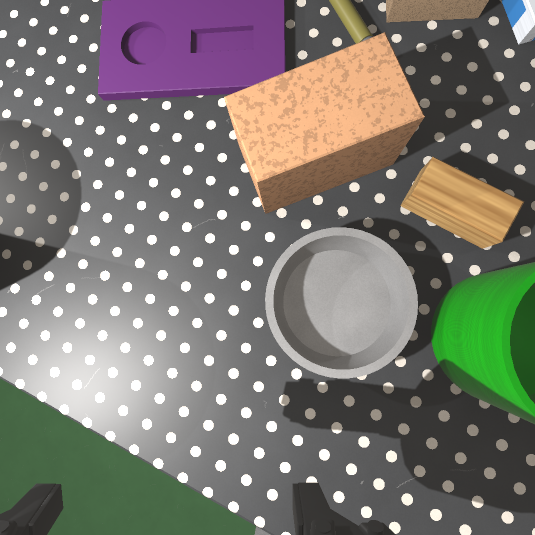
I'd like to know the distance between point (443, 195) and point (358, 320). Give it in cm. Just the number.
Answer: 8
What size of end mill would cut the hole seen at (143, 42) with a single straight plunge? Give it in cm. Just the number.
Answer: 3
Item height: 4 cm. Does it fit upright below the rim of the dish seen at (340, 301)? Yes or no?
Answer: No.
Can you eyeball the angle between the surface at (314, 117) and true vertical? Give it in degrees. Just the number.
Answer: 90
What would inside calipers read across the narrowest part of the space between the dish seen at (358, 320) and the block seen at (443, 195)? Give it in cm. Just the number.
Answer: 3
